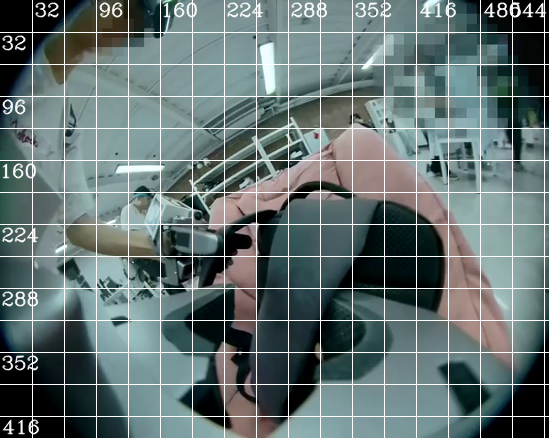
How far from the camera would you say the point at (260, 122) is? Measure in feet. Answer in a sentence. I'd say 9.8 feet.
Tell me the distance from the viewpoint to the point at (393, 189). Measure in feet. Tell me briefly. 0.6 feet from the camera.
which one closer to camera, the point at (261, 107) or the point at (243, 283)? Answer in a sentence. The point at (243, 283) is nearer.
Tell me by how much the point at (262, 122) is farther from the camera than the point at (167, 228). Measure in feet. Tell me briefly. About 9.5 feet further away.
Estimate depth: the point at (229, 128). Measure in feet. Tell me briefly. Roughly 8.8 feet.
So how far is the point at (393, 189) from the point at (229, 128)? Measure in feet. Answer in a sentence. My estimate is 11.8 feet.
